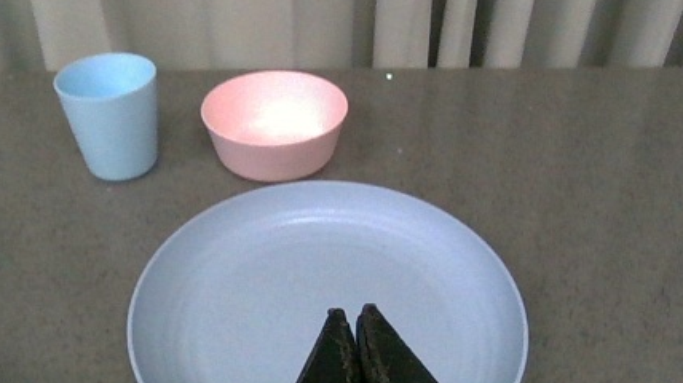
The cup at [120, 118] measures 64 millimetres across.
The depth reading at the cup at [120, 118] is 464 millimetres.
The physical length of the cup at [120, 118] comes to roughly 101 millimetres.
